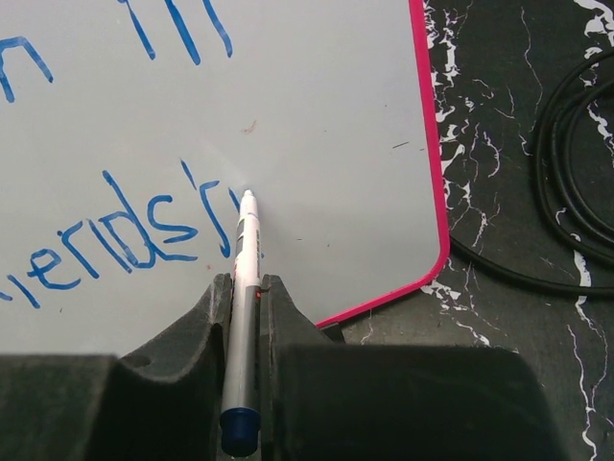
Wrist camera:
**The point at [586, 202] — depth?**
29.3 centimeters

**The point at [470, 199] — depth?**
31.0 centimeters

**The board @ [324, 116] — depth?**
18.9 centimeters

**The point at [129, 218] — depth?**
19.3 centimeters

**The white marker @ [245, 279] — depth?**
13.4 centimeters

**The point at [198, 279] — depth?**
22.1 centimeters

